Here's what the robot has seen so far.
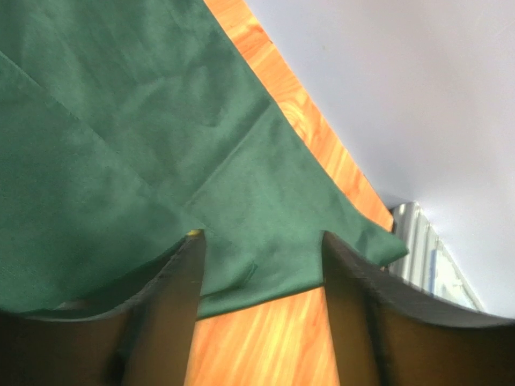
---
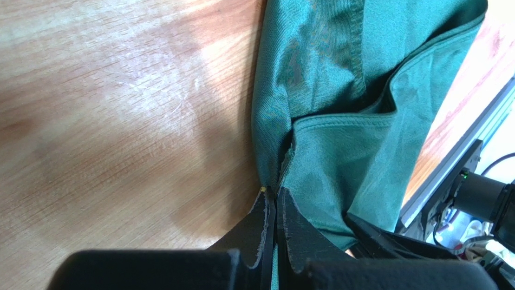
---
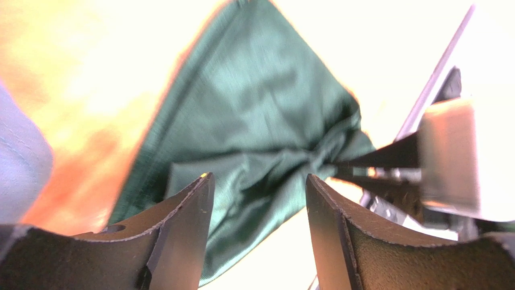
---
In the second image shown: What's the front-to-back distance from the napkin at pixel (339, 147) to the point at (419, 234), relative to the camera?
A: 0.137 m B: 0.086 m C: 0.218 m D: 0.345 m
C

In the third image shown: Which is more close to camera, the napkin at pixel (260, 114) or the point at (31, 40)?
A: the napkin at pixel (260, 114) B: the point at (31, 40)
B

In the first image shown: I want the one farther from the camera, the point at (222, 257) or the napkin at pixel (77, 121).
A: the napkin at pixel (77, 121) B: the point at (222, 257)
B

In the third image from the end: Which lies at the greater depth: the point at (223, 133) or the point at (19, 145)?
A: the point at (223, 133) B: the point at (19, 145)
A

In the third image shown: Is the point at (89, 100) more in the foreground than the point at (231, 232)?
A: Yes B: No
A

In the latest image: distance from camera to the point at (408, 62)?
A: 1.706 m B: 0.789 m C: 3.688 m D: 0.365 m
D

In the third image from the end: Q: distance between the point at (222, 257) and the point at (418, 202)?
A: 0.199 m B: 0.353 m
B

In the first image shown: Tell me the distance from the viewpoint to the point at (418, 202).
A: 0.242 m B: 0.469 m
B

